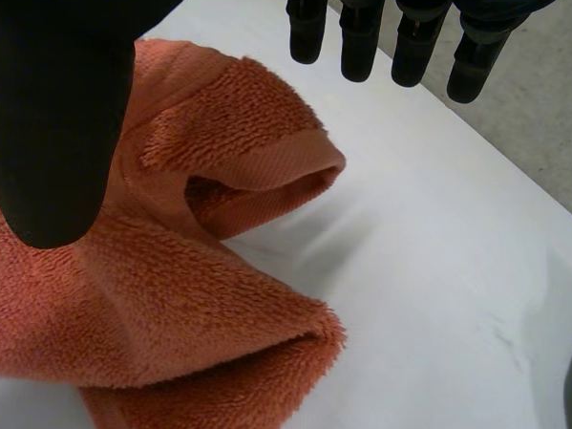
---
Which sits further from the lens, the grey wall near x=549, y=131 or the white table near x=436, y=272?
The grey wall is further away.
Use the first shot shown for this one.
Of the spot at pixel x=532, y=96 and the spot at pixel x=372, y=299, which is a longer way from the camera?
The spot at pixel x=532, y=96, by depth.
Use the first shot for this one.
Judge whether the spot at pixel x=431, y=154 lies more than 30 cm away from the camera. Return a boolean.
True
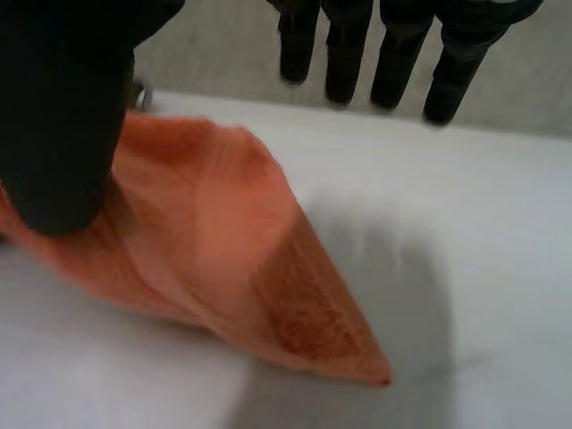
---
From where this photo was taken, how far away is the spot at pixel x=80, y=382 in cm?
Maybe 20.5 cm.
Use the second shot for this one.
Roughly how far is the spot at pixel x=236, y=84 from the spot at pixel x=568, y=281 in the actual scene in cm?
Close to 57.8 cm.
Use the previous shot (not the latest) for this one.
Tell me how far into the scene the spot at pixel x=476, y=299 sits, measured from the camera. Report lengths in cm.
It's 30.1 cm away.
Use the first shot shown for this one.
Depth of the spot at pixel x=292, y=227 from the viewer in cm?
Close to 26.6 cm.
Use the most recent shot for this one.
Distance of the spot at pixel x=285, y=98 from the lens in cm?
That's 63.7 cm.
